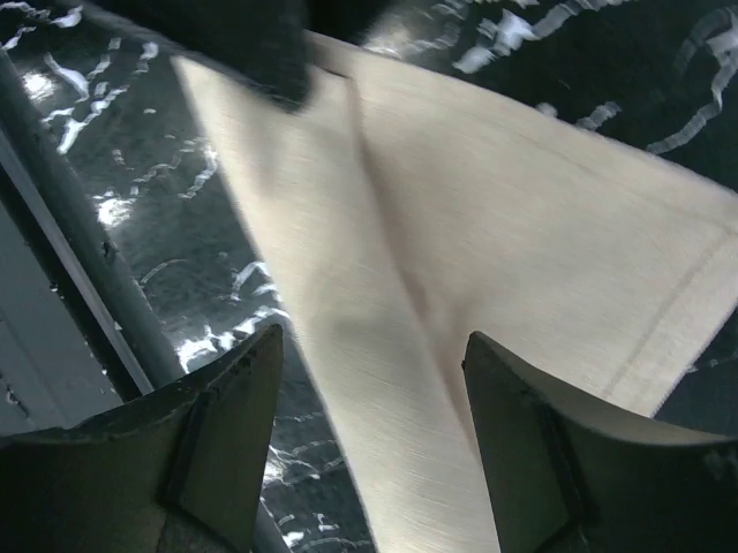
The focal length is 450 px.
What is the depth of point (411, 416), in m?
0.196
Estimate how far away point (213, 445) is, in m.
0.089
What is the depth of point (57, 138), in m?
0.205
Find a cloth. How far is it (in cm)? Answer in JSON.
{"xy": [419, 210], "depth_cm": 18.0}
